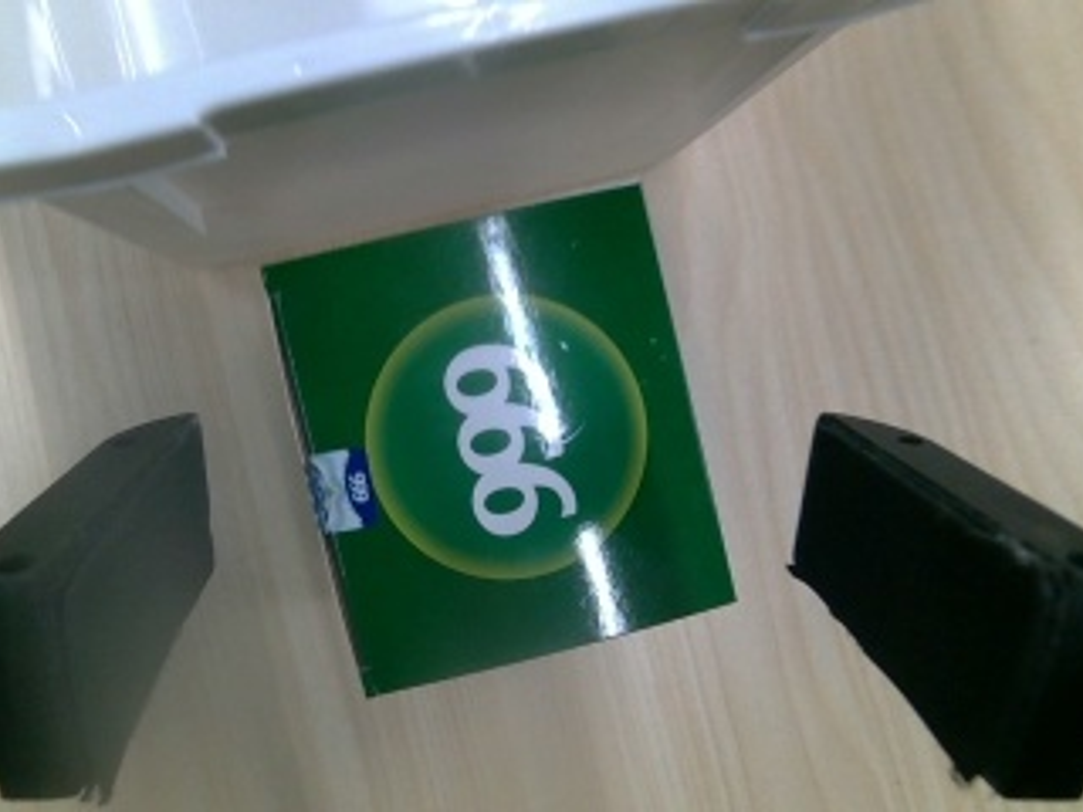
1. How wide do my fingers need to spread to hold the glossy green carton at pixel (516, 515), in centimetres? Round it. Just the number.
7
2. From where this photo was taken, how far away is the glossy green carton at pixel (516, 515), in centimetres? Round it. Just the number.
14
